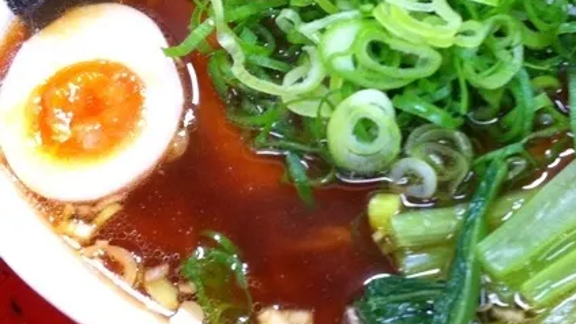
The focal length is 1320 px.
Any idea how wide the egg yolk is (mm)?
about 28 mm
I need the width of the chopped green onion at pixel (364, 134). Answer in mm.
about 16 mm
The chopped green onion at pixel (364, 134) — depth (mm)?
about 292 mm
